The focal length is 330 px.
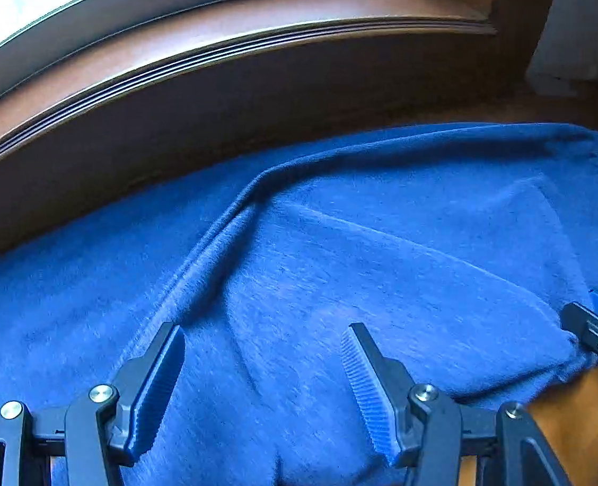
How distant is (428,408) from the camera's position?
0.224 ft

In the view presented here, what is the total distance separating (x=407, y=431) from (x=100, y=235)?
234 mm

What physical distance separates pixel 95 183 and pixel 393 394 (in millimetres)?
245

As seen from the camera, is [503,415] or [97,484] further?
[503,415]

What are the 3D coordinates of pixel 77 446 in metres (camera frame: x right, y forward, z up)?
(-0.045, 0.046, -0.044)

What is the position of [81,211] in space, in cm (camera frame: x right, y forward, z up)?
(-17.8, 22.4, 2.5)

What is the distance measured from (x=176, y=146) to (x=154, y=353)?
181 millimetres

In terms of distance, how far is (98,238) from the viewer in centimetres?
21.1

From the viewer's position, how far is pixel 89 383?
15.7 centimetres

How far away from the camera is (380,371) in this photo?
86mm

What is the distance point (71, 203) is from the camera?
0.708 feet

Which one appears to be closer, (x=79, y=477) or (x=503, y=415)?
(x=79, y=477)

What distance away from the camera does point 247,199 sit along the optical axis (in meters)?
0.206

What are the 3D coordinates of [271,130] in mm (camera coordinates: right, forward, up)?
(-21, 246, 89)

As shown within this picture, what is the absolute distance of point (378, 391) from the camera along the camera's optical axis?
7.8 centimetres

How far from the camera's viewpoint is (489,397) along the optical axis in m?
0.133

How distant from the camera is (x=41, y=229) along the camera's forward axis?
21.6 cm

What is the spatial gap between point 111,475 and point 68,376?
164 mm

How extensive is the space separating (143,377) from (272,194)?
155mm

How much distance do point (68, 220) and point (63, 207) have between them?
1.3cm
